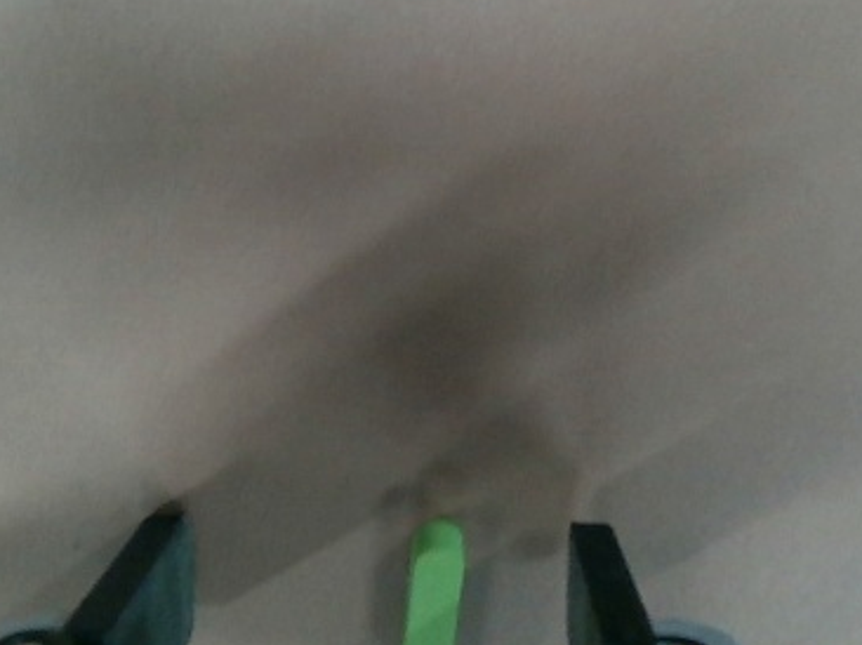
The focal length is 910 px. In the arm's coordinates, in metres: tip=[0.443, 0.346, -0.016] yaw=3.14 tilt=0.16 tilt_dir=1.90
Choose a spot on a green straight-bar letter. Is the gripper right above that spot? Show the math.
Green straight-bar letter: pixel (434, 610)
Going straight down, the gripper lands at: (386, 561)
Gap right in the picture ≈ 0.008 m
Gap up in the picture ≈ -0.001 m
Picture right, in the arm's axes = (cos(yaw), sin(yaw)) = (cos(3.14), sin(3.14)) = (-1.000, 0.002)
Picture up, in the arm's axes = (-sin(yaw), cos(yaw)) = (-0.002, -1.000)
Move = gap right × picture right + gap up × picture up = 0.008 × (-1.000, 0.002) + (-0.001) × (-0.002, -1.000) = (-0.008, 0.001) m
New position = tip + move = (0.443, 0.346) + (-0.008, 0.001) = (0.435, 0.347) m
Distance to move = √((-0.008)² + 0.001²) = 0.008 m
Lined up (within 0.02 m)? 0.008 < 0.02, so yes
